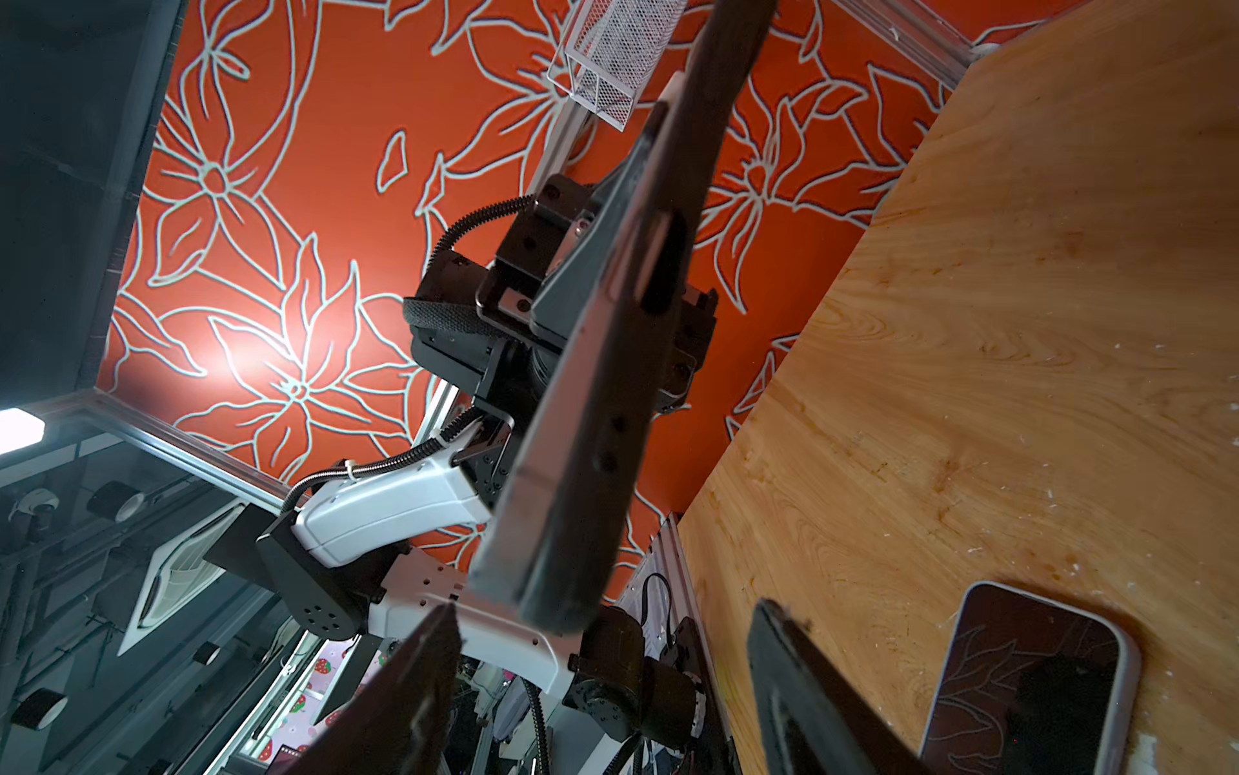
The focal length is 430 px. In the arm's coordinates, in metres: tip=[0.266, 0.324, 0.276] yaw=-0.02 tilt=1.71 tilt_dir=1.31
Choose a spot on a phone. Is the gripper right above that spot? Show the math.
Phone: at (1034, 698)
Going straight down, the gripper lands: below the picture
Offset right in the picture ≈ 0.006 m
Offset up in the picture ≈ 0.098 m
Picture right, in the arm's axes = (cos(yaw), sin(yaw)) = (cos(-0.02), sin(-0.02)) = (1.000, -0.020)
Picture up, in the arm's axes = (-sin(yaw), cos(yaw)) = (0.020, 1.000)
Move = offset right × picture right + offset up × picture up = 0.006 × (1.000, -0.020) + 0.098 × (0.020, 1.000) = (0.008, 0.098) m
Target = tip + move = (0.266, 0.324) + (0.008, 0.098) = (0.274, 0.422) m
Length of the move = √(0.008² + 0.098²) = 0.098 m
Lined up (within 0.02 m)? 0.098 ≥ 0.02, so no
